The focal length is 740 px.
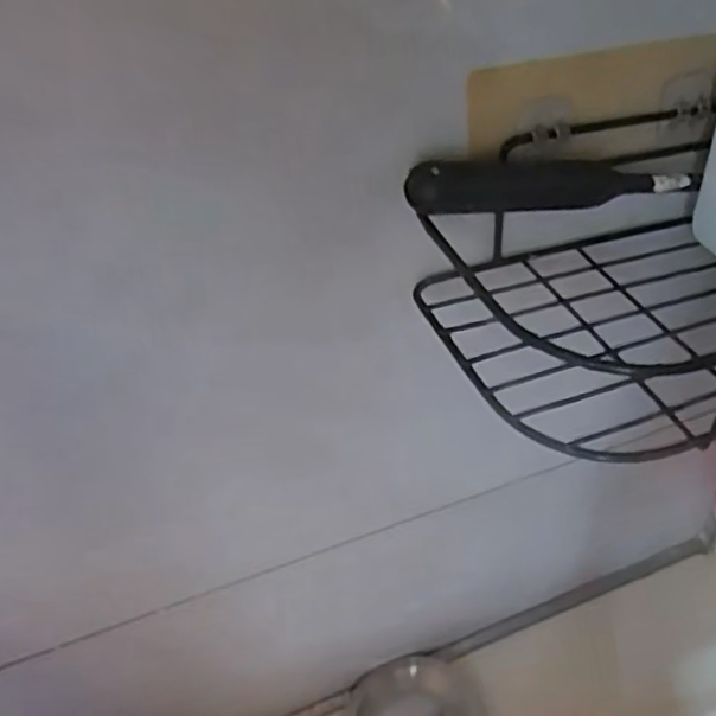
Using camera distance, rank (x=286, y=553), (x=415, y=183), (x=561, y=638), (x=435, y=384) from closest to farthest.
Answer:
(x=415, y=183) < (x=435, y=384) < (x=286, y=553) < (x=561, y=638)

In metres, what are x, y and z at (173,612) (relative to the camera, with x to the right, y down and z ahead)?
(-0.088, 0.128, 0.401)

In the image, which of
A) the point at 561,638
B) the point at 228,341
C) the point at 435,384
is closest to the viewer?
the point at 228,341

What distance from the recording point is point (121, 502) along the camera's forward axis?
0.35 meters

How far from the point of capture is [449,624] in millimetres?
494

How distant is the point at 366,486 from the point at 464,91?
0.20 meters

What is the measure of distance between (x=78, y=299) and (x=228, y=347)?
5.5 cm

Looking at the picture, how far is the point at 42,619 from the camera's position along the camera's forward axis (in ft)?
1.23

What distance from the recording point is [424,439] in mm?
382

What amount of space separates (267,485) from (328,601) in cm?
11.3

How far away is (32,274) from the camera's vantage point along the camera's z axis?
28.1 cm

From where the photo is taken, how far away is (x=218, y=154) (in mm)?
260

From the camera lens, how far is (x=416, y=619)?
478 mm

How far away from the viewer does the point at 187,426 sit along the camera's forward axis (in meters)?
0.33

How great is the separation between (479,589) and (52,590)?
248 millimetres

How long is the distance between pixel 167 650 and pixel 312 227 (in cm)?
25.0

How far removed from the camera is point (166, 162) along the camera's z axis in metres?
0.26

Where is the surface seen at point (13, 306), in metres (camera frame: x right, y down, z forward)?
(-0.115, -0.018, 0.286)

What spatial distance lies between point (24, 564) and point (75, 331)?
120 mm

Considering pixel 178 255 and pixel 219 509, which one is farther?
pixel 219 509

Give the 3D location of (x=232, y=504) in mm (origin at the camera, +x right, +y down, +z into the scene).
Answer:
(-55, 69, 367)

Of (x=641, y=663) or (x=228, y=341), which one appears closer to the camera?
(x=228, y=341)

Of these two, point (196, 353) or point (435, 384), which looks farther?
point (435, 384)
